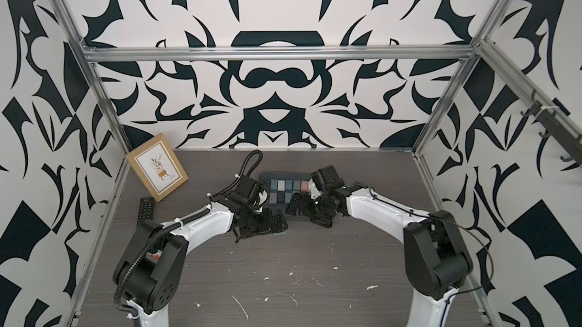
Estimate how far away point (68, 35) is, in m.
0.879
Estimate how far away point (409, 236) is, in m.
0.516
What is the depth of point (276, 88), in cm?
106.8
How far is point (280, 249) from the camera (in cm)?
95.9
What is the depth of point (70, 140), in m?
0.901
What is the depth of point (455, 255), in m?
0.524
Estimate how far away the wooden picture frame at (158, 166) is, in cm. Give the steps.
Edge pixels: (142, 142), (173, 189)
True size ~ 19.4 cm
Size in pixels = sqrt((173 - 142)**2 + (189 - 142)**2) = 56 px
Focal length ~ 310 px
Depth = focal length * true size / size in pixels = 310 * 19.4 / 56 = 107.4 cm
